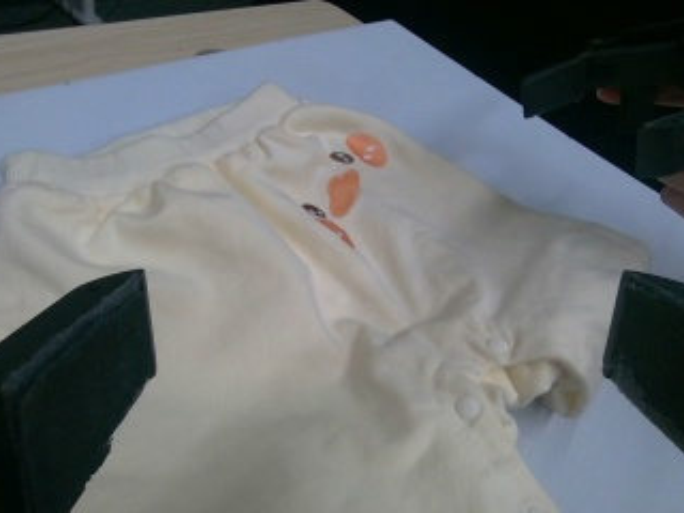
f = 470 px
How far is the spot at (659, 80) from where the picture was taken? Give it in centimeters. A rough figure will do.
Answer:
25 centimeters
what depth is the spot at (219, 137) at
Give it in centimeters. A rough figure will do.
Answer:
27 centimeters
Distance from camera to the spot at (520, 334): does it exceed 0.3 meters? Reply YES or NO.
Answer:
NO
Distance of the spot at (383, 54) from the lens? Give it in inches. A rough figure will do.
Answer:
19 inches
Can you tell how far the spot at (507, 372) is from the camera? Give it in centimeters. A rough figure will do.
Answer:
21 centimeters
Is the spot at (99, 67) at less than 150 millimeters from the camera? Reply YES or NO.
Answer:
NO
